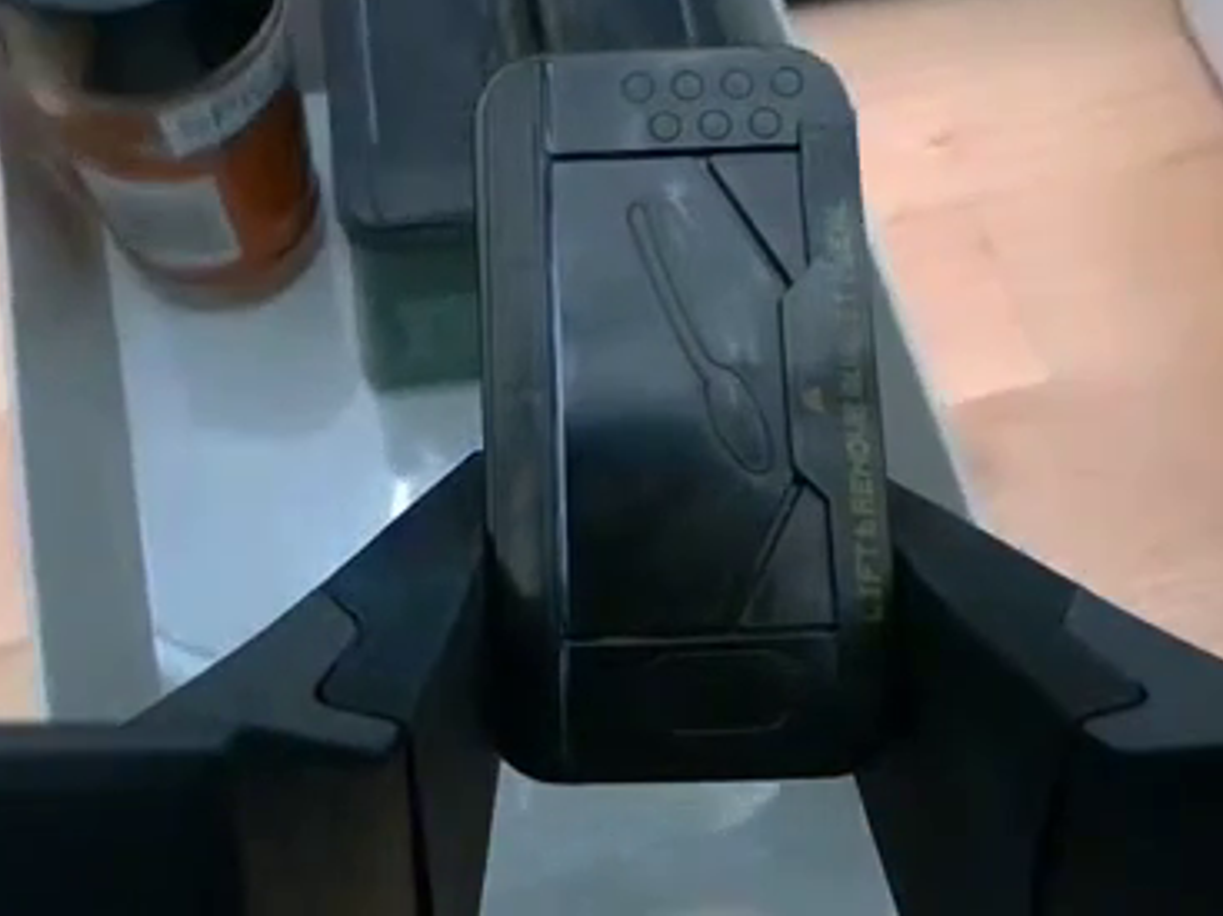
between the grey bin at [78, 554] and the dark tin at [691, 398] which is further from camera the grey bin
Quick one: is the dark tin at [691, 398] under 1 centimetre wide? no
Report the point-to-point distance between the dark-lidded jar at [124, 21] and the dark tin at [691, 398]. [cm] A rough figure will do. around 10 centimetres
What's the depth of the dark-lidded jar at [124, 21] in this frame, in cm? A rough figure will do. around 14 centimetres
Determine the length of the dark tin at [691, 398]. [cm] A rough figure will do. around 5 centimetres
